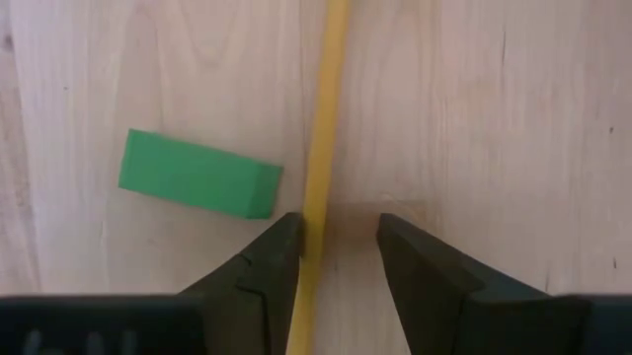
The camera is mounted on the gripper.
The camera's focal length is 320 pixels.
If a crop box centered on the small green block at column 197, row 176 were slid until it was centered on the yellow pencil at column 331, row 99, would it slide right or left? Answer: Right
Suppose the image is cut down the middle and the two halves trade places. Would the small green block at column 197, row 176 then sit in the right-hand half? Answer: Yes
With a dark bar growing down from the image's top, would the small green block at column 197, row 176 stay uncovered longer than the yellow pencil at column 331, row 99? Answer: Yes
